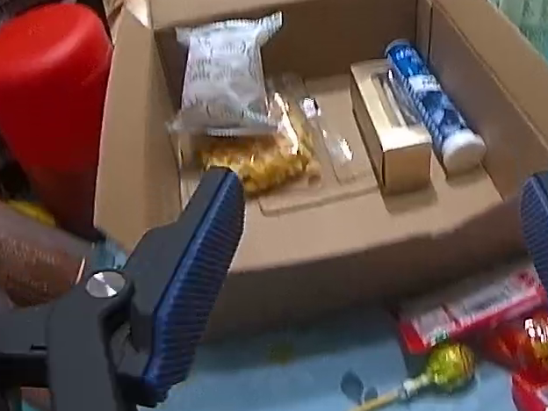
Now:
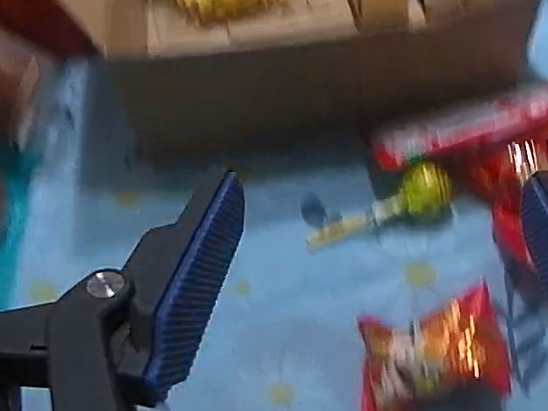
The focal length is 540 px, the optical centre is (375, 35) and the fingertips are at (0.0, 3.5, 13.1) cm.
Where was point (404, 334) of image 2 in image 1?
out of view
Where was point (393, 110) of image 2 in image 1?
[418, 290]
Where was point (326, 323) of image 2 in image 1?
out of view
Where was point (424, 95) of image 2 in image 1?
[446, 275]
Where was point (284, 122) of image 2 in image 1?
[319, 310]
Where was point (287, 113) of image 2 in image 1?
[322, 305]
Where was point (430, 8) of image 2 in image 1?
[451, 170]
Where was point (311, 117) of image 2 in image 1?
[344, 304]
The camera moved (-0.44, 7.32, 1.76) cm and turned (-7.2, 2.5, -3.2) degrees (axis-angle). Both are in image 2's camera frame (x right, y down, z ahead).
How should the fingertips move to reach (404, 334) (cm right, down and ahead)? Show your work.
Same point in image 1: out of view, so can't triangulate
Depth by eye ≈ 19.7 cm
Right of the camera ≈ 1.2 cm
Down from the camera ≈ 12.3 cm
From the fingertips = (right, down, depth) − fingertips = (1.2, 12.3, 19.7) − (0.0, 3.5, 13.1) = (1.2, 8.8, 6.6) cm
Between the fingers? no
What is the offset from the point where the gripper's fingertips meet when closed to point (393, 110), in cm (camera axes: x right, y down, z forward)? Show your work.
Same point in image 1: (418, 290)
Lens distortion: too large to triangulate
Depth by eye ≈ 30.3 cm
Right of the camera = (x − centre x) × depth ÷ focal length = (393 − 375) × 30.3 ÷ 540 = 1.0 cm
Down from the camera = (y − centre y) × depth ÷ focal length = (110 − 35) × 30.3 ÷ 540 = 4.2 cm
From the fingertips = (right, down, depth) − fingertips = (1.0, 4.2, 30.3) − (0.0, 3.5, 13.1) = (1.0, 0.7, 17.2) cm
Between the fingers? no
